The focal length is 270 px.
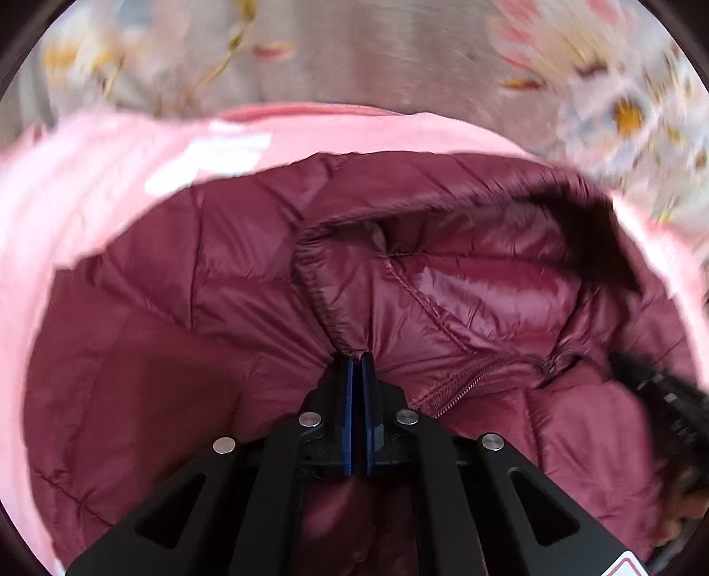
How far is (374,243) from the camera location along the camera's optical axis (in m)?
0.135

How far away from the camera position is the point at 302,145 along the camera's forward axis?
0.192 m

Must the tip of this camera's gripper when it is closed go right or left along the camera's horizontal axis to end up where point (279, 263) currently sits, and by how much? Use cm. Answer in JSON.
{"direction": "left", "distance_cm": 3.6}

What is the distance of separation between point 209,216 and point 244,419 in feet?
0.342

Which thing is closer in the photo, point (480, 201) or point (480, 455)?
point (480, 455)

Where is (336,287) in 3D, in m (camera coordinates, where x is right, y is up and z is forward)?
(-0.008, 0.005, 0.122)

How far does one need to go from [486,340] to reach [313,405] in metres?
0.090

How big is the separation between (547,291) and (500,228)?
0.049 m

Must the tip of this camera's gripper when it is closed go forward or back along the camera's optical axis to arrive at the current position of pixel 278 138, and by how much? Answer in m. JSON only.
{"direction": "forward", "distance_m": 0.065}

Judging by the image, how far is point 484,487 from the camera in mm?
54

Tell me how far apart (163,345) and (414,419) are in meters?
0.108

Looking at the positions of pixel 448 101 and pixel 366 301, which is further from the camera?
pixel 448 101

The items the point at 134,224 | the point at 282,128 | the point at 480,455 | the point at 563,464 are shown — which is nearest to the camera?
the point at 480,455

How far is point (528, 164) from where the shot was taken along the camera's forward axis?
4.43 inches

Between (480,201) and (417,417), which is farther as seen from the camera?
(480,201)

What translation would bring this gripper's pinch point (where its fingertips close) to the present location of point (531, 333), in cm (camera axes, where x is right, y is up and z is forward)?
(10.1, 1.5, 0.3)

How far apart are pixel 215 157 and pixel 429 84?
0.763 feet

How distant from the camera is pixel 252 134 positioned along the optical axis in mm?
195

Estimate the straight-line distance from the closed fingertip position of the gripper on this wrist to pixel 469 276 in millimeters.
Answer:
77

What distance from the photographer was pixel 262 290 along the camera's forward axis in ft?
0.393

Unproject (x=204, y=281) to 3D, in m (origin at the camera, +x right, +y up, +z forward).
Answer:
(-0.073, 0.009, 0.118)

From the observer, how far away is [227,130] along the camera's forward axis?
0.197 m

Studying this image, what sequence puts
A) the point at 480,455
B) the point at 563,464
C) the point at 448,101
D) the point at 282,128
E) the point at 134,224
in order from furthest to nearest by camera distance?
the point at 448,101 → the point at 282,128 → the point at 134,224 → the point at 563,464 → the point at 480,455

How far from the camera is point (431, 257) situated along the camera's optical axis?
0.142 m

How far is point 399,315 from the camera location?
0.125m

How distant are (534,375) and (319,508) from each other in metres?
0.120

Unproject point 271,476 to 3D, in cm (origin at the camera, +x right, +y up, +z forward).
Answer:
(-2.0, -4.3, 5.4)
